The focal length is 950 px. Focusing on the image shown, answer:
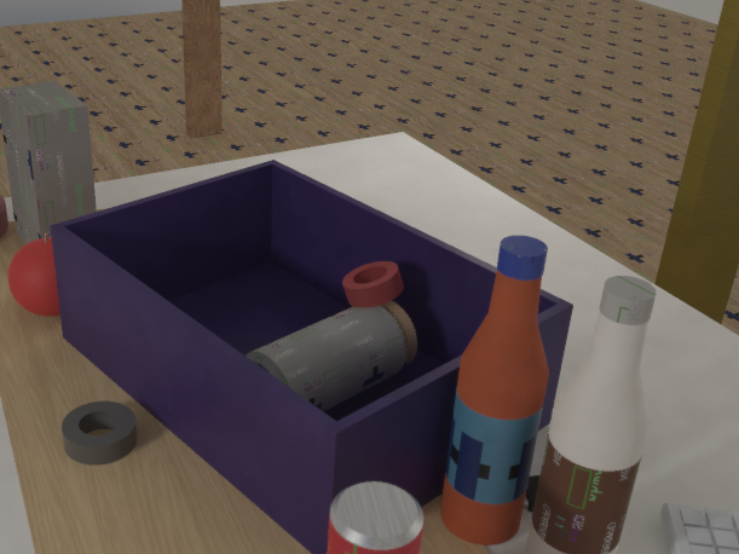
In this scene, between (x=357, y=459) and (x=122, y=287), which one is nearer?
(x=357, y=459)

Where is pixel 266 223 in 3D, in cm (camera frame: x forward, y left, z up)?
(101.9, 11.1, 5.8)

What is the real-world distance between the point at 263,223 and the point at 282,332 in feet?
0.482

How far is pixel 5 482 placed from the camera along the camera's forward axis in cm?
72.0

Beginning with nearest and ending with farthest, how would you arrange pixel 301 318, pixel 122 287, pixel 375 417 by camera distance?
pixel 375 417 < pixel 122 287 < pixel 301 318

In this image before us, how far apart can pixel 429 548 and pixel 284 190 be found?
1.428 feet

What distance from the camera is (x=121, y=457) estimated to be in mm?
750

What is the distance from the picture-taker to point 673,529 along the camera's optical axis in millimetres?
712

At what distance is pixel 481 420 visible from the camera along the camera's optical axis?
647 mm

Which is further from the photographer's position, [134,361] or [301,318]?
[301,318]

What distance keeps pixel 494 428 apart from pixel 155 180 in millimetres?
728

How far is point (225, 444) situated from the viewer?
0.722 m

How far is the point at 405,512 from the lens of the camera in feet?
1.750

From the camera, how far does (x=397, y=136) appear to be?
1428 millimetres

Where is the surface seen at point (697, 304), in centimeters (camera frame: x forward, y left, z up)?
(204.6, -69.0, -5.7)

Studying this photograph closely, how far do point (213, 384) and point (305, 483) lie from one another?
109mm

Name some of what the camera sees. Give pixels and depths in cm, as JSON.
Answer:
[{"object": "box", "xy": [46, 156], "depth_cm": 96.2}, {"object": "jar", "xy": [341, 353], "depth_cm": 78.9}]

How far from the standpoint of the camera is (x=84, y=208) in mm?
1014
